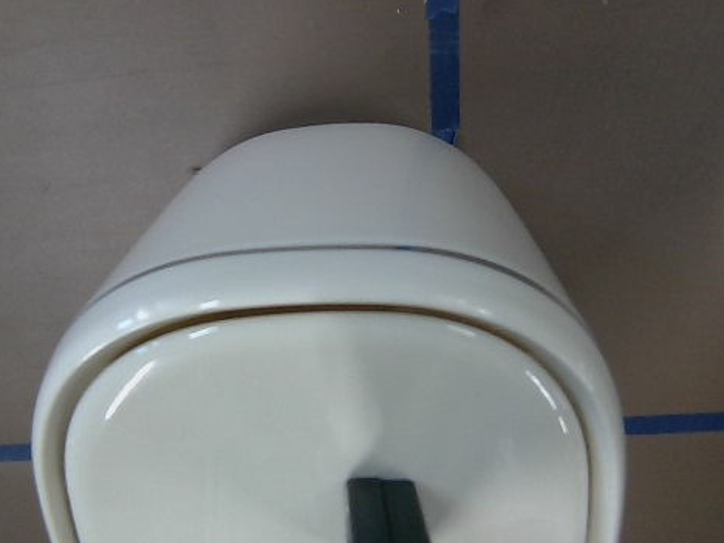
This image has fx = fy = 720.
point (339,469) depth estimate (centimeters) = 14.9
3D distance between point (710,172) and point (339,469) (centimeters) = 18.8
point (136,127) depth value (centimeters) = 25.5
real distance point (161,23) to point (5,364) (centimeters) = 16.4
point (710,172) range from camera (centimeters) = 26.1
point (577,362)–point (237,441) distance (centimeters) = 6.9
